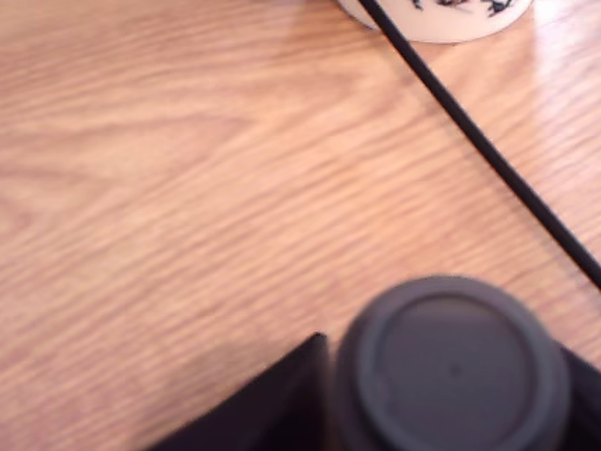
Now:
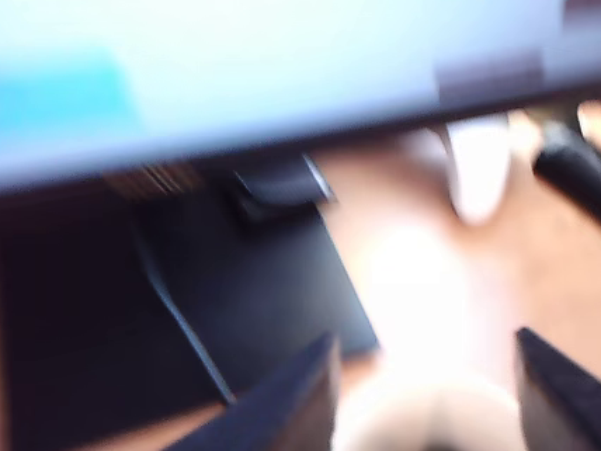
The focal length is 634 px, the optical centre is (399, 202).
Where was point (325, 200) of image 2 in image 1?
out of view
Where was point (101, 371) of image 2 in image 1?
out of view
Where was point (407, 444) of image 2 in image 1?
out of view
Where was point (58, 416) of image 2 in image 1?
out of view
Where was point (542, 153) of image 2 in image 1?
out of view
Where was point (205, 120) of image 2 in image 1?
out of view
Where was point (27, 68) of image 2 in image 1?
out of view
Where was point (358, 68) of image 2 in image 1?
out of view
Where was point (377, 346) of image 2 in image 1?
out of view
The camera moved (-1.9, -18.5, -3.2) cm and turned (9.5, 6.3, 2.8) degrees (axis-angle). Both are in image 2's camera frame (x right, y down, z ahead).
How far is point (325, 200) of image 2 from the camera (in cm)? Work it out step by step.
Match in image 1: out of view, so can't triangulate
Estimated depth ≈ 39.0 cm
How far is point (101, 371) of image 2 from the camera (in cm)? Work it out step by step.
Match in image 1: out of view, so can't triangulate
Estimated depth ≈ 30.4 cm
